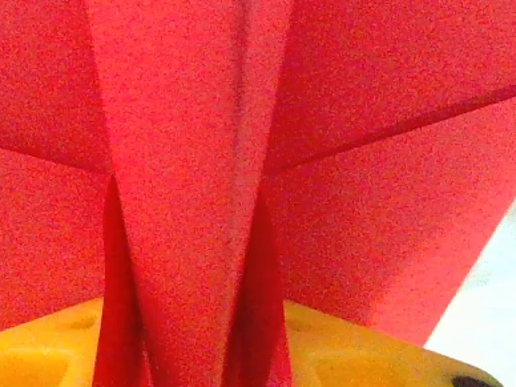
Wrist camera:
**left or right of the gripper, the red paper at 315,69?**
right

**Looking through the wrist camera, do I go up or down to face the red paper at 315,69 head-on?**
up

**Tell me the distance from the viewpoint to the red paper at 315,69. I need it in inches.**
3.2 in

